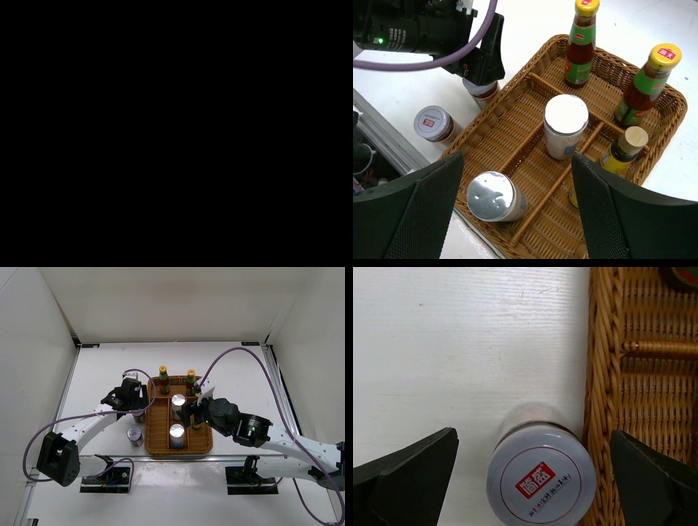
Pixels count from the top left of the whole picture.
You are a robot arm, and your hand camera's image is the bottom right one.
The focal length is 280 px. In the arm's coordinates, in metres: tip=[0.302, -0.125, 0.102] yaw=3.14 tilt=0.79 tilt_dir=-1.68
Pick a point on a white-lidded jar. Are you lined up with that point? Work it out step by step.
White-lidded jar: at (541, 476)
Going straight down, the gripper lands at: (532, 435)
Offset right in the picture ≈ 0.005 m
Offset up in the picture ≈ -0.022 m
Picture right, in the arm's axes = (cos(yaw), sin(yaw)) = (cos(3.14), sin(3.14)) = (-1.000, 0.002)
Picture up, in the arm's axes = (-sin(yaw), cos(yaw)) = (-0.002, -1.000)
Move = offset right × picture right + offset up × picture up = 0.005 × (-1.000, 0.002) + (-0.022) × (-0.002, -1.000) = (-0.005, 0.022) m
Goal = tip + move = (0.302, -0.125) + (-0.005, 0.022) = (0.297, -0.103) m
Distance to move = √((-0.005)² + 0.022²) = 0.023 m
Lined up (within 0.02 m)? 0.023 ≥ 0.02, so no
